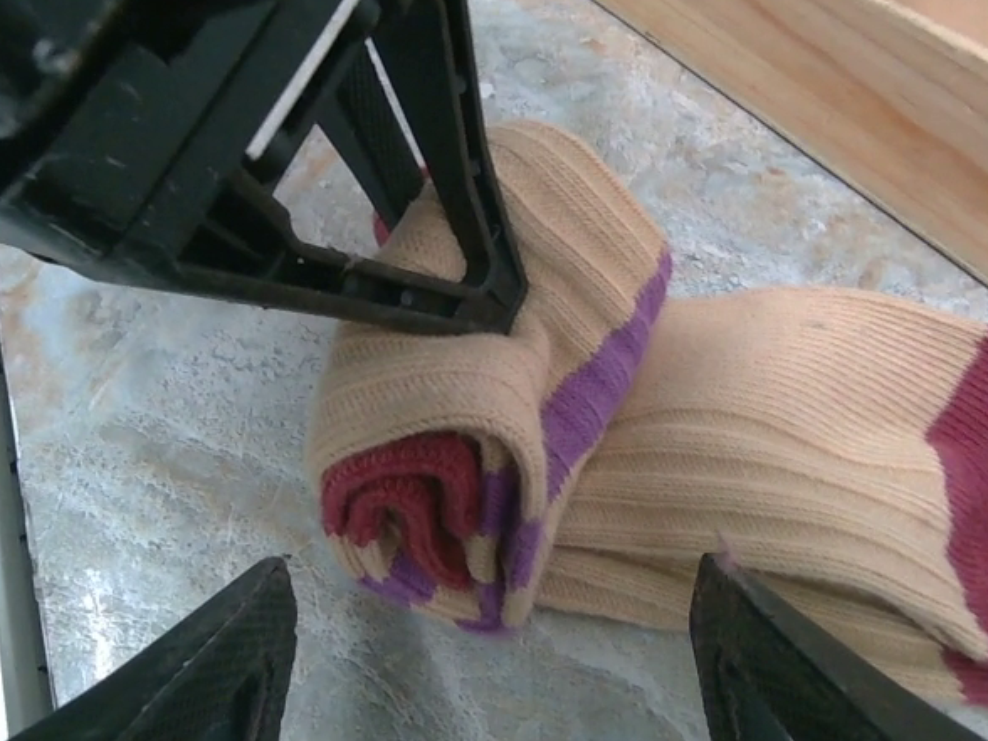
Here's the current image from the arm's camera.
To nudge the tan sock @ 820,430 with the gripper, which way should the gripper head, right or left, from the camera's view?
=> right
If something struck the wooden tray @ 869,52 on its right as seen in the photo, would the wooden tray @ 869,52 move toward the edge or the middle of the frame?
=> the middle
